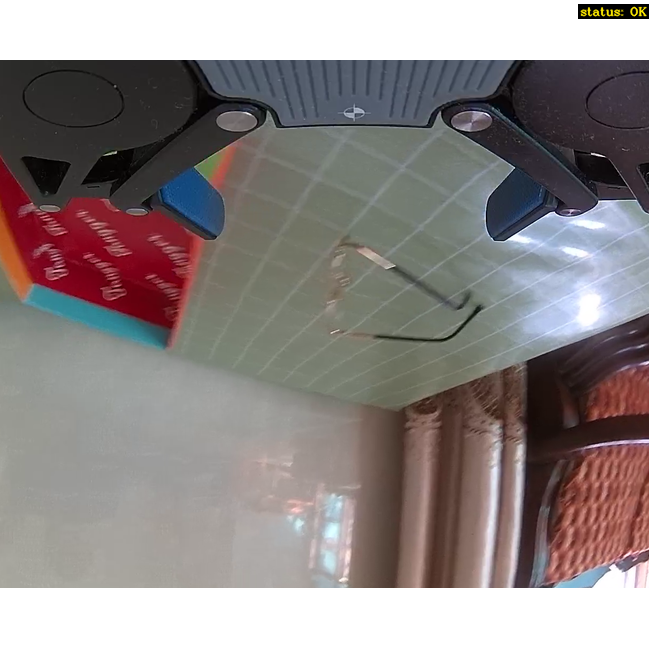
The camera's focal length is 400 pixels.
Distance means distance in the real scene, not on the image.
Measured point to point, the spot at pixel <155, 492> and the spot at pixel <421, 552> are 420 mm apart.
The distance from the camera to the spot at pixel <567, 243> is 231 mm.
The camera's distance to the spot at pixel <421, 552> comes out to 553 mm.
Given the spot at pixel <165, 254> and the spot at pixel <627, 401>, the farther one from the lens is the spot at pixel <627, 401>.
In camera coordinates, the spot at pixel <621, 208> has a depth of 189 mm.
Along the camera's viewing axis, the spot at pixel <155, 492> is 501 mm out.
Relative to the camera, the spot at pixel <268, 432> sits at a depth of 606 mm.
